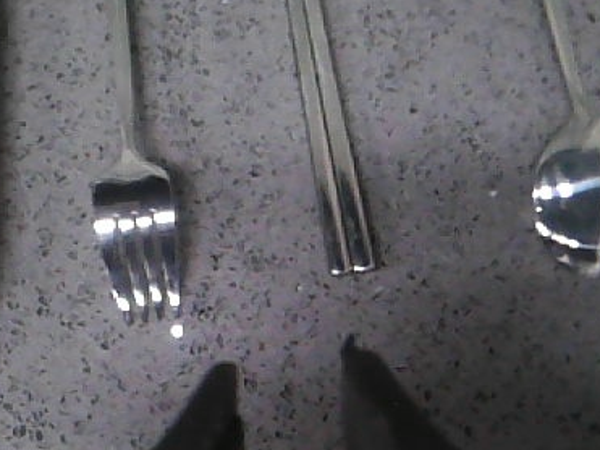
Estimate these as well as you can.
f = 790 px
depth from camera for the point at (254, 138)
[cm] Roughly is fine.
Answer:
26cm
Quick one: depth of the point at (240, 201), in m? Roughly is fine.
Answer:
0.25m
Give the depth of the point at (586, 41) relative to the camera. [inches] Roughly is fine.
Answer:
10in
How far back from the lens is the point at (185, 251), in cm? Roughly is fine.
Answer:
25cm
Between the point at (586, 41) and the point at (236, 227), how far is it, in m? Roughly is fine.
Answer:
0.13m
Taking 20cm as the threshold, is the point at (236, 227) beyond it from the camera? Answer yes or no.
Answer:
Yes
